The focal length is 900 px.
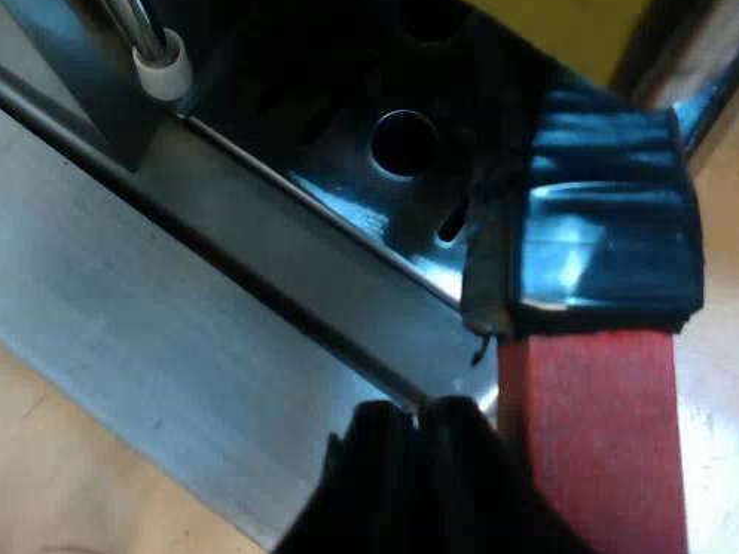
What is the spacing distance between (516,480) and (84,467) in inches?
8.60

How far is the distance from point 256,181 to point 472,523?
17.1 centimetres

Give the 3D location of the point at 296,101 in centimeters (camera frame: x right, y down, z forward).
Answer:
(-2.0, -4.8, 24.8)

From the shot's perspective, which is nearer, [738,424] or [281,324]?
[281,324]

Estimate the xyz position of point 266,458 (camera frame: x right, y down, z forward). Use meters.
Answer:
(-0.026, 0.047, 0.233)

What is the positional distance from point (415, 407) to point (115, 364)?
0.260 feet

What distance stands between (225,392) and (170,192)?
0.057 meters

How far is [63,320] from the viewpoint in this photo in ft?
0.785

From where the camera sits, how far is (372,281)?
24.0cm

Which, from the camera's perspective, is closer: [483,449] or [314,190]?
[483,449]

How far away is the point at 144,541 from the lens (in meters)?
0.278

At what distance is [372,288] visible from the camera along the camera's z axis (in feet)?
0.787

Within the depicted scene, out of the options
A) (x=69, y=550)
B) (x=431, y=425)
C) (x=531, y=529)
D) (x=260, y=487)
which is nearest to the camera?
(x=531, y=529)

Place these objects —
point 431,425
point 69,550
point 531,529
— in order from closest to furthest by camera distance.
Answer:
point 531,529
point 431,425
point 69,550

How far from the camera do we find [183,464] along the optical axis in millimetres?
232

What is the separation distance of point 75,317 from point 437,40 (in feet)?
0.406

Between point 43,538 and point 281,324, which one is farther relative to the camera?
point 43,538

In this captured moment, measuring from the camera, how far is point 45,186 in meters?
0.247

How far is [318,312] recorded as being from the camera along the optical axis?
0.791 ft

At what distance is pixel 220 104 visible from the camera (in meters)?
0.247

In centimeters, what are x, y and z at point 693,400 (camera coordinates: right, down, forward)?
(10.4, 4.0, 29.0)

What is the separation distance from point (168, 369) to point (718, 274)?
18.1 centimetres

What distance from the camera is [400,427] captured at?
10.7 cm
